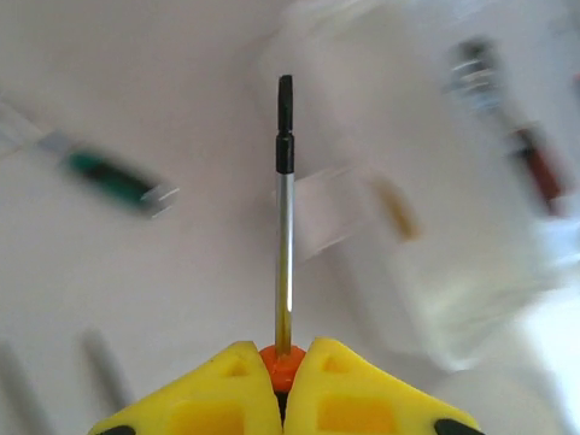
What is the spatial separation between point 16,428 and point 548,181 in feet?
1.267

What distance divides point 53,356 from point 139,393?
0.173 ft

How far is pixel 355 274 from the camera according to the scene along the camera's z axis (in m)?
0.350

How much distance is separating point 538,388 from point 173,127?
406mm

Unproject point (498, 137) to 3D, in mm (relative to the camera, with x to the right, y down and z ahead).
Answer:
(160, -61, 364)

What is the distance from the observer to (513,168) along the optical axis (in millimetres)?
370

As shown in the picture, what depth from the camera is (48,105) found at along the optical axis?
279mm

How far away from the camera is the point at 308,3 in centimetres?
30.6

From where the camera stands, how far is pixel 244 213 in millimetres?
332

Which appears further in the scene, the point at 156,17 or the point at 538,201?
the point at 538,201

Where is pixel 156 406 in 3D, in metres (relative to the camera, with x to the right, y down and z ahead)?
(-0.019, 0.027, 0.069)

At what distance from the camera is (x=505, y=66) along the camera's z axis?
1.226 ft

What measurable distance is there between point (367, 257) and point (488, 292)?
0.176m

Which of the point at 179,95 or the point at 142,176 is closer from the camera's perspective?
the point at 142,176

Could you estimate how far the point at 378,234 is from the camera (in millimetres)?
304

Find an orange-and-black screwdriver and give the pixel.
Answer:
(283,209)

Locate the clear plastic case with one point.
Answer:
(457, 269)

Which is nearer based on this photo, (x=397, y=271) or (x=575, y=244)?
(x=397, y=271)

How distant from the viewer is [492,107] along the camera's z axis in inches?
14.23
